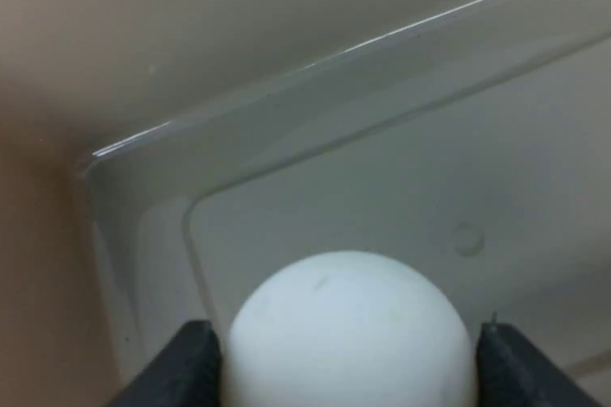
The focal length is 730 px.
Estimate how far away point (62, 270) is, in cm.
22.9
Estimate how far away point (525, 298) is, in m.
0.227
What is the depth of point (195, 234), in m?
0.249
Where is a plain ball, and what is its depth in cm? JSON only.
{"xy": [350, 374], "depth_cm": 9.9}
